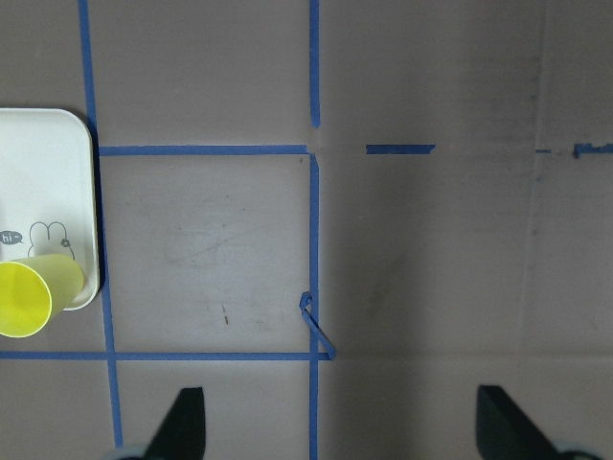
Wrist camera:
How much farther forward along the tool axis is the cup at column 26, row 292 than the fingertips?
about 31.2 centimeters
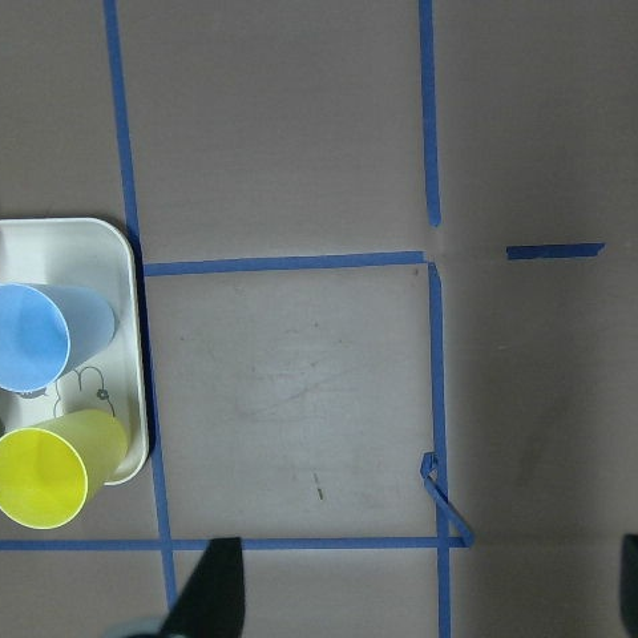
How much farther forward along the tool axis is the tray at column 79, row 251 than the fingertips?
about 34.5 centimeters
